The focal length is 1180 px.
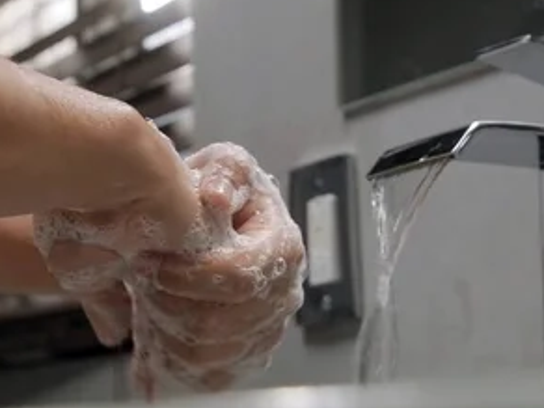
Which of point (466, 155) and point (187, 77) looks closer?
point (466, 155)

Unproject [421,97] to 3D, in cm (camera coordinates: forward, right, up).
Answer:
(82, 10, 7)

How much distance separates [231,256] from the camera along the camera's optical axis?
615 millimetres

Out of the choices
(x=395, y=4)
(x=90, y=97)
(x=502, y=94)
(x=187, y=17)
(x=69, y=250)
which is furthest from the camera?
(x=187, y=17)

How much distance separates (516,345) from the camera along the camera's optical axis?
0.73 m

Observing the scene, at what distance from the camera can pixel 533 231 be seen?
0.72m

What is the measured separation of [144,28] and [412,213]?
1.94ft

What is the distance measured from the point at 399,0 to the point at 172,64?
0.31 metres

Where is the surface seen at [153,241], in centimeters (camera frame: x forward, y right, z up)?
(60, -6, -2)

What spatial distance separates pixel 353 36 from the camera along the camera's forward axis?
2.92 ft

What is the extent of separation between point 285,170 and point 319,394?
70 cm

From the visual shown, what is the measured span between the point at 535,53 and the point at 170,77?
584 millimetres

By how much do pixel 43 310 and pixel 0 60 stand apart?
0.84m

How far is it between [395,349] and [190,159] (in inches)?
8.9

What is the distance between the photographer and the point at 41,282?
73 centimetres

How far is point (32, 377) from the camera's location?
1.28m

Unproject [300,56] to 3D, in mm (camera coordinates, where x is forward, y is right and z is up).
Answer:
(921, 23, 116)

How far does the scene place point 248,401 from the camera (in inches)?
8.8

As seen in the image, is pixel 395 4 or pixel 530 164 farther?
pixel 395 4

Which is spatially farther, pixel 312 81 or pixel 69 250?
pixel 312 81

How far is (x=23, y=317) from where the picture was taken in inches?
52.3

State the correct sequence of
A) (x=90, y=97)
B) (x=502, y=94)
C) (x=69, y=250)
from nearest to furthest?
(x=90, y=97) → (x=69, y=250) → (x=502, y=94)

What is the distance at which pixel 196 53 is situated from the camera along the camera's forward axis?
1044 millimetres
